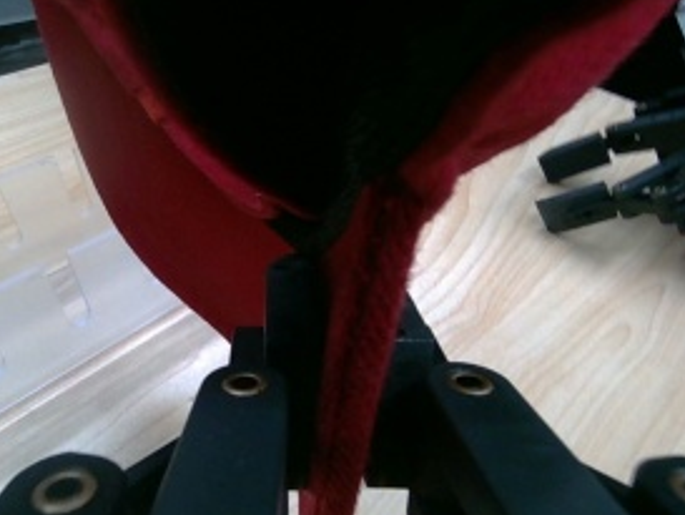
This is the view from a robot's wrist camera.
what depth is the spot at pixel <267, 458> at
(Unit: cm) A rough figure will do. 6
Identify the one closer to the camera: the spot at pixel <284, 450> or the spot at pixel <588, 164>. spot at pixel <284, 450>
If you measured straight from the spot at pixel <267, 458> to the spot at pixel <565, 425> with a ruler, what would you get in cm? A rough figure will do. 30
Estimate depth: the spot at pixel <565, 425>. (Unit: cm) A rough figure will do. 32
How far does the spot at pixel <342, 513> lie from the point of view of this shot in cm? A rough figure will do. 8
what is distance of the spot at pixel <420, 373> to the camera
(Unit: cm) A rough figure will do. 8
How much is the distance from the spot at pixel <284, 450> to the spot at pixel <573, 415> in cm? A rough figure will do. 30
